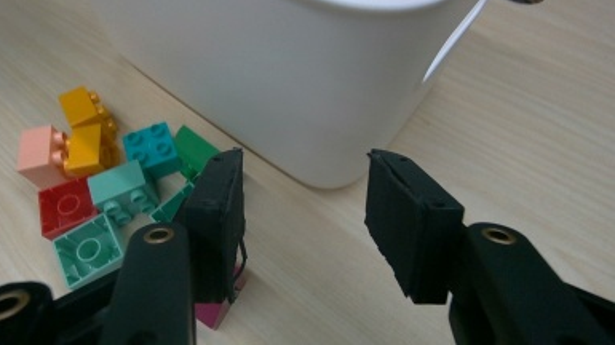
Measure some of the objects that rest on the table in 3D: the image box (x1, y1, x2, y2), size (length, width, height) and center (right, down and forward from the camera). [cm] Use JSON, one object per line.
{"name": "teal toy block", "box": [88, 161, 160, 225], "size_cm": [3.3, 2.6, 3.2], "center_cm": [-11.0, 1.5, 20.8]}
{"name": "red toy block", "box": [38, 177, 99, 240], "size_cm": [3.4, 3.1, 2.2], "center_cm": [-14.5, 2.6, 20.5]}
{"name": "pink toy block", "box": [16, 125, 69, 190], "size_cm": [3.3, 2.6, 3.2], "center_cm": [-16.8, -0.6, 21.6]}
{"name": "orange toy block", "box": [59, 86, 117, 139], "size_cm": [3.9, 2.5, 3.2], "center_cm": [-15.2, -3.5, 23.3]}

